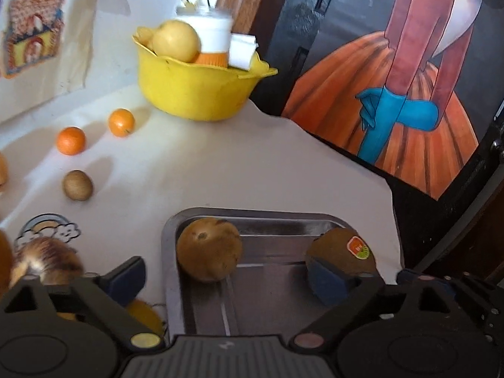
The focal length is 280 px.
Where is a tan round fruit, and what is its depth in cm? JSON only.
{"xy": [209, 249], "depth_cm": 18.9}
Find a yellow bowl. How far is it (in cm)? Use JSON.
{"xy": [194, 90], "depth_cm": 33.2}
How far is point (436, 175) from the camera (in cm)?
68.4
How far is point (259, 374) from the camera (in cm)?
4.7
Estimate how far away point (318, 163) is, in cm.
41.9
